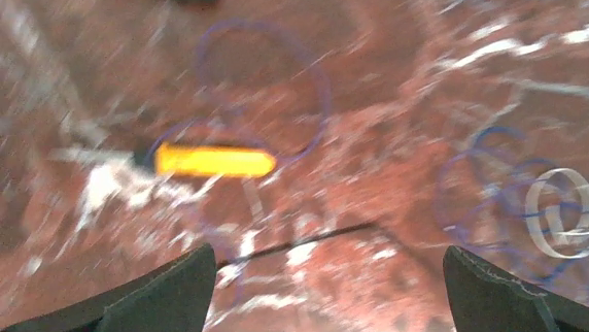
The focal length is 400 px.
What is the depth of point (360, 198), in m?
0.31
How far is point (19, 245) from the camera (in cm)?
24.0
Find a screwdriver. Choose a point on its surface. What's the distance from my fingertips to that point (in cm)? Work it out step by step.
Where the fingertips would meet: at (313, 250), depth ≈ 15.0 cm
Screwdriver: at (170, 159), depth ≈ 25.3 cm
Ahead = object depth - fingertip depth = 25.3 - 15.0 = 10.3 cm
Right of the fingertips ≈ -9.5 cm
Down from the fingertips ≈ -4.5 cm
Distance = √(ahead² + right² + down²) = √(10.3² + (-9.5)² + (-4.5)²) = 14.7 cm
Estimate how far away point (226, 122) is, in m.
0.28
